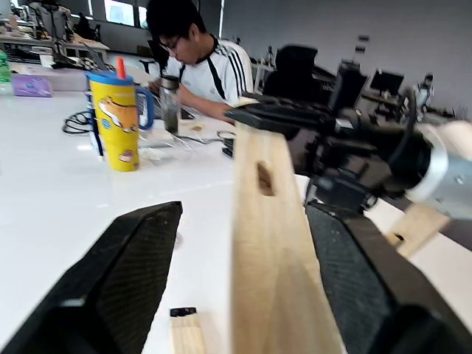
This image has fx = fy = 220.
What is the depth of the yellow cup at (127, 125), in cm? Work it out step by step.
Actual span ~ 21.0 cm
Opposite edges: (117, 77), (137, 167)
Span in the image = sqrt((137 - 117)**2 + (167 - 77)**2) = 92 px
Depth = focal length * actual span / span in the image = 220 * 21.0 / 92 = 50.2 cm
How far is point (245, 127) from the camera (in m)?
0.212
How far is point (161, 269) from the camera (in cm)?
8.1
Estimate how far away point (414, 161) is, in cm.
21.6
